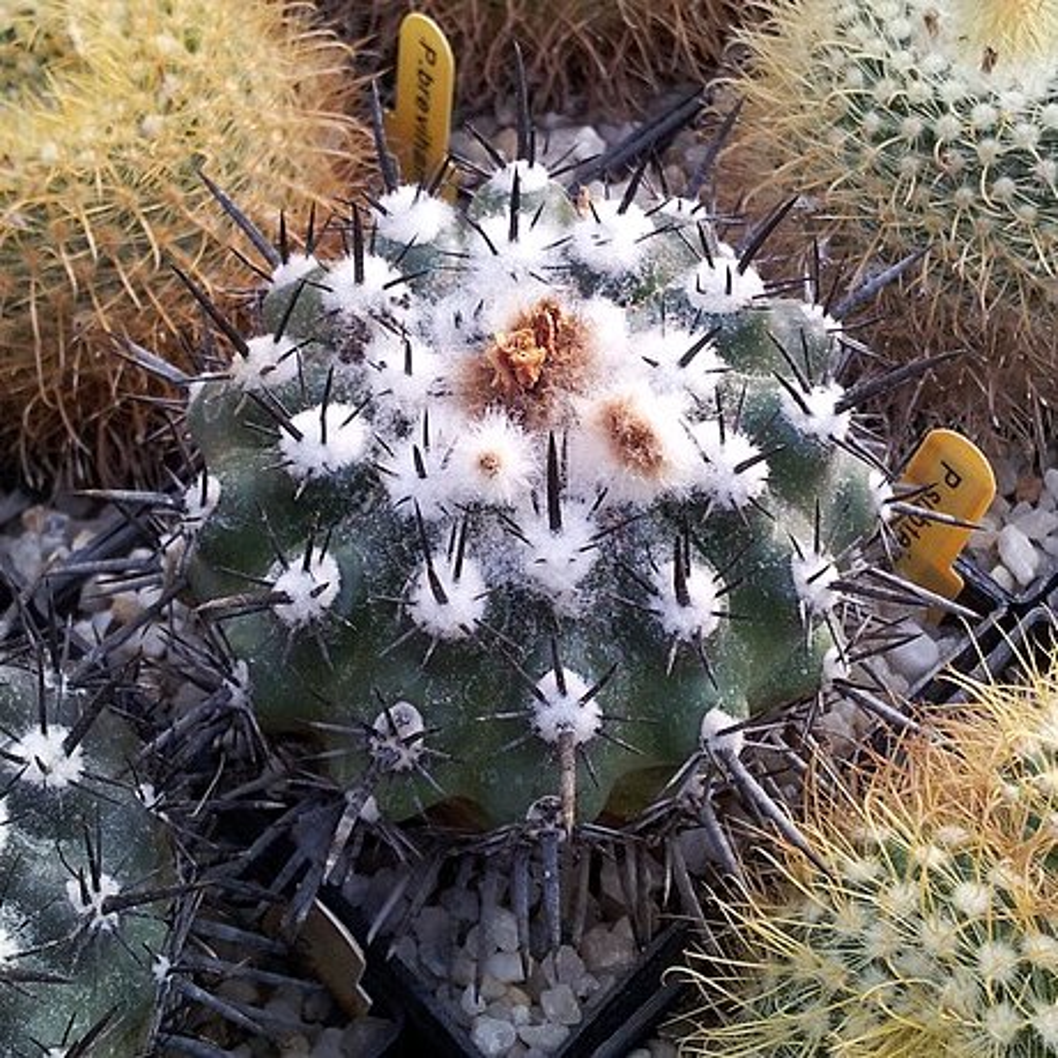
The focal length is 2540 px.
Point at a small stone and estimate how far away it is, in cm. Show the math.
Location: (1017, 555)
Endpoints: (1006, 527), (1029, 583)
Apparent size = √((1029 − 1006)² + (583 − 527)²) = 61 px
Real size ≈ 1.3 cm
Distance = focal length × real size / apparent size = 2540 × 1.3 / 61 = 54.1 cm
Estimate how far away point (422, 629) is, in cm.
41.3
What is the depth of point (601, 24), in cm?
59.7
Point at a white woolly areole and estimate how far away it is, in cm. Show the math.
Location: (635, 445)
Endpoints: (580, 419), (698, 472)
Apparent size = √((698 − 580)² + (472 − 419)²) = 129 px
Real size ≈ 2.1 cm
Distance = focal length × real size / apparent size = 2540 × 2.1 / 129 = 41.3 cm
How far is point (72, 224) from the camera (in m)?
0.501
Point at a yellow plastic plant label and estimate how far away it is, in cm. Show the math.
Location: (422, 100)
Endpoints: (417, 182), (424, 14)
Apparent size = √((424 − 417)² + (182 − 14)²) = 168 px
Real size ≈ 3.7 cm
Distance = focal length × real size / apparent size = 2540 × 3.7 / 168 = 55.9 cm
